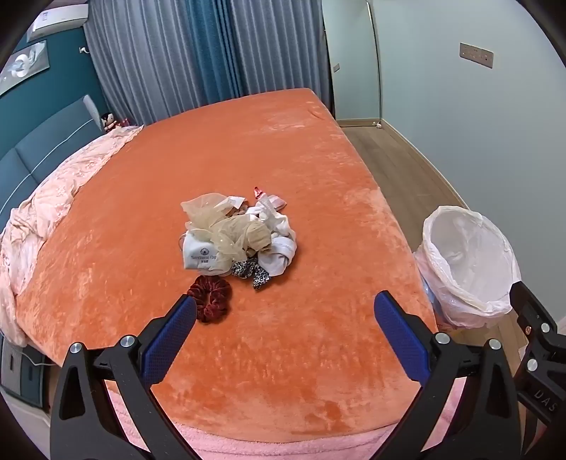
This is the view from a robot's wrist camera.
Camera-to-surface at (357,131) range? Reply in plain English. The surface at (357,131) sits 179 cm from the camera.
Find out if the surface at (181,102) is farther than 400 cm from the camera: no
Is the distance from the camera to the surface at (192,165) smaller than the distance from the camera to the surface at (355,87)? yes
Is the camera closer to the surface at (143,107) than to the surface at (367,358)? no
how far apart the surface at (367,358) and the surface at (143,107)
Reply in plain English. Measured point to point, the surface at (367,358) and the surface at (143,107) are 254 cm apart.
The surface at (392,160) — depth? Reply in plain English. From where the picture was taken, the surface at (392,160) is about 138 cm away.
